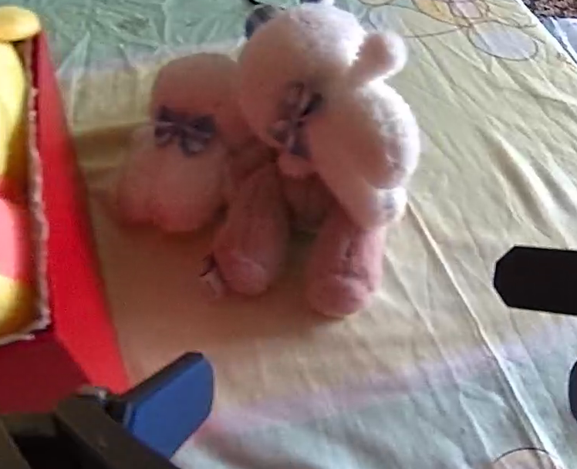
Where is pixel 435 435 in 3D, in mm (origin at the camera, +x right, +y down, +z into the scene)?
(69, 99, 263)

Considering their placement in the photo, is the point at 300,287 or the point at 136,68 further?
the point at 136,68

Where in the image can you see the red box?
[63, 248]

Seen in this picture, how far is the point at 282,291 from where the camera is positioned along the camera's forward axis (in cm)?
31.4

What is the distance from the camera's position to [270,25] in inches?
10.98

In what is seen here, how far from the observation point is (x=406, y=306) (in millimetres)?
309

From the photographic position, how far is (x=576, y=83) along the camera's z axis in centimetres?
43.5

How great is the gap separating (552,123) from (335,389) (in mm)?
272

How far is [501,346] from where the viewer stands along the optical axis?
0.953 ft

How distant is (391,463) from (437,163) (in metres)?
0.20

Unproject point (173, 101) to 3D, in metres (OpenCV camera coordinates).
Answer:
(-0.070, -0.078, 0.332)

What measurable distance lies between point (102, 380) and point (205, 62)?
7.88 inches

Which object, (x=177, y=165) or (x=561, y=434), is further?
(x=177, y=165)

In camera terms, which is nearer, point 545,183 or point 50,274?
point 50,274

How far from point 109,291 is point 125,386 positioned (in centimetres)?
7.0

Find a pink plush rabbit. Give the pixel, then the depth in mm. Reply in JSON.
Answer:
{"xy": [302, 156], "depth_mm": 290}

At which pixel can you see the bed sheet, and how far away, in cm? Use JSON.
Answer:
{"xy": [518, 171], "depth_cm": 37.0}

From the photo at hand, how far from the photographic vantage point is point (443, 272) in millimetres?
322

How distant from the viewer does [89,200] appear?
0.35 m

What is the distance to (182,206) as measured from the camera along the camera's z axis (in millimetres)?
315
